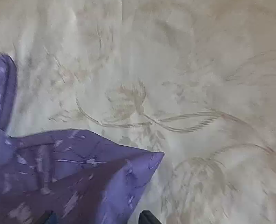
Q1. Tell me the distance from the viewpoint to the bedspread @ x=197, y=35. Use cm. Leave out the unit.
A1. 23.2

Q2. Check whether the distance from the camera to pixel x=66, y=109 exceeds 34 cm. Return a boolean.
A2. false

Q3. Of pixel x=183, y=151 and pixel x=247, y=210, which lies nearer to the camera?
A3. pixel x=247, y=210

Q4. Which would the camera see as farther away: pixel x=135, y=194 or pixel x=135, y=10?
A4. pixel x=135, y=10

Q5. What is the distance between the camera and pixel x=157, y=178 (cm)? Leave out the unit.
A5. 18.0

Q6. Let me check the distance from pixel x=66, y=109 to the bedspread @ x=197, y=35. Use cm. Leave out the unit.
A6. 15.6

